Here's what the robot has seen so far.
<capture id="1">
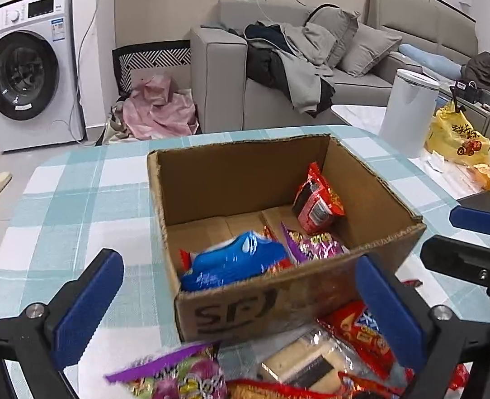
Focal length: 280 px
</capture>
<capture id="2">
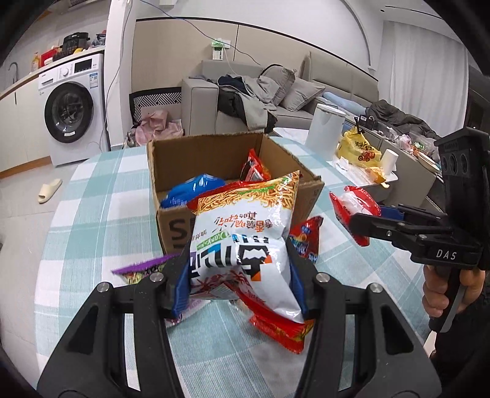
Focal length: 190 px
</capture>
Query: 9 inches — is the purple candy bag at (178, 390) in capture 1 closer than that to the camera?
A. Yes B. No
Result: A.
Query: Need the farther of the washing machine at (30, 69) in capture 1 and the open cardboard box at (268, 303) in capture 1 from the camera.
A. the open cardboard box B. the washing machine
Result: B.
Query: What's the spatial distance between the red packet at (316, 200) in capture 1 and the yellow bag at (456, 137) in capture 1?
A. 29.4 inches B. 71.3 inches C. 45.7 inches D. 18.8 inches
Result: A.
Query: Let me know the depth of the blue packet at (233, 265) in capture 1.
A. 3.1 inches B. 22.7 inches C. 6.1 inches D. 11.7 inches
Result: C.
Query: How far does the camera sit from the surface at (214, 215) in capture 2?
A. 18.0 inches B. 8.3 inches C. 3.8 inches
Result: C.
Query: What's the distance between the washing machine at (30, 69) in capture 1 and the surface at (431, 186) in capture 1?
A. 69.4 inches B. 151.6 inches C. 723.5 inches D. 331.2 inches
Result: A.
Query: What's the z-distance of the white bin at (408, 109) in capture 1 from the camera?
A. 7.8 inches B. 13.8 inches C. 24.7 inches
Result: C.
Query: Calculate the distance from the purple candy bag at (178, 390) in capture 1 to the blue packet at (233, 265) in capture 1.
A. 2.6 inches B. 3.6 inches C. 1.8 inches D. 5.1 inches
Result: B.
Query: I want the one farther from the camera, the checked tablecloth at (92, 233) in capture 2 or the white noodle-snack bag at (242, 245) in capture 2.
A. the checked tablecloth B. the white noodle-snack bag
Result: A.
